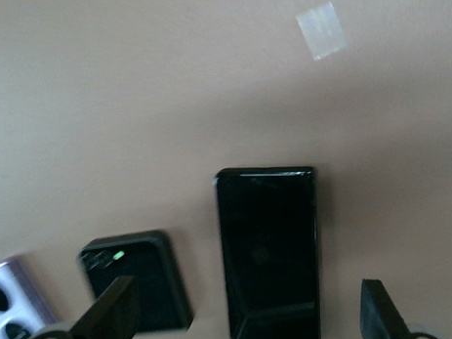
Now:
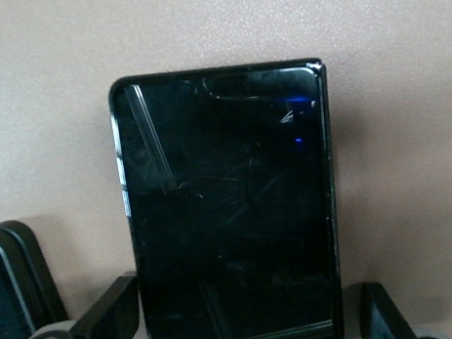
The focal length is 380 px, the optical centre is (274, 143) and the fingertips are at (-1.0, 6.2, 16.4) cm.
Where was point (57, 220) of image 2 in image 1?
[182, 232]
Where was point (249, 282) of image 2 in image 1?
[262, 262]
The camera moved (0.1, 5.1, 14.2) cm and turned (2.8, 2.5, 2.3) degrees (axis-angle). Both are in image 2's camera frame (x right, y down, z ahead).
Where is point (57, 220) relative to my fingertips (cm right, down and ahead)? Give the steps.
Match in image 1: (182, 232)
Lens distortion: small
Without the rotation = (182, 232) rotated by (-2.8, -2.5, -2.3) degrees = (167, 257)
Parallax in x = 167 − 57 = 110 px
Pixels from centre = 167 − 274 = -107 px
Depth = (focal length × move right − pixels from centre × move ahead) ÷ parallax = (380 × 0.1 − (-107) × 14.2) ÷ 110 = (38 − (-1519.4)) ÷ 110 = 1557.4 ÷ 110 = 14.2 cm
Right of the camera = (x − centre x) × depth ÷ focal length = (57 − 274) × 14.2 ÷ 380 = -8.1 cm
Down from the camera = (y − centre y) × depth ÷ focal length = (220 − 143) × 14.2 ÷ 380 = 2.9 cm
Offset = (right, down, depth) − fingertips = (-8.1, 2.9, 14.2) − (-1.0, 6.2, 16.4) = (-7.1, -3.3, -2.2) cm
Is that point where the fingertips would close? no
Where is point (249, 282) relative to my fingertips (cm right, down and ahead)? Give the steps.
Match in image 1: (262, 262)
Lens distortion: too large to triangulate
Depth ≈ 12.7 cm
Right of the camera = (x − centre x) × depth ÷ focal length = (249 − 274) × 12.7 ÷ 380 = -0.8 cm
Down from the camera = (y − centre y) × depth ÷ focal length = (282 − 143) × 12.7 ÷ 380 = 4.6 cm
Offset = (right, down, depth) − fingertips = (-0.8, 4.6, 12.7) − (-1.0, 6.2, 16.4) = (0.2, -1.6, -3.7) cm
Is that point where the fingertips would close? no
